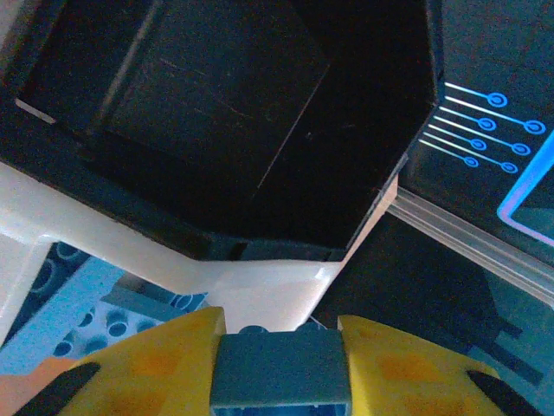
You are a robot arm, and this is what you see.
Input: Camera distance of pixel [487, 144] in cm?
Output: roughly 37.1cm
Input: From the camera's point of view, how much farther is pixel [429, 247] than pixel [402, 45] in cm?
Output: roughly 40.5cm
Input: Depth reading at pixel [138, 233] in cm?
Output: roughly 9.0cm
Input: I'd like to know the distance between pixel [210, 268] and pixel [412, 386]. In cm, please.
Output: roughly 6.2cm
Input: Quick one: depth of pixel [210, 268] in cm?
Output: roughly 10.1cm
Input: distance from pixel [487, 144] to pixel [402, 45] in cm?
Output: roughly 27.3cm
Input: How far into the scene is pixel [2, 126], counting from the camera in cm?
Output: roughly 8.1cm
Input: How far apart are pixel [429, 247] and pixel [2, 126] in real space, point to point in cm?
Output: roughly 59.0cm
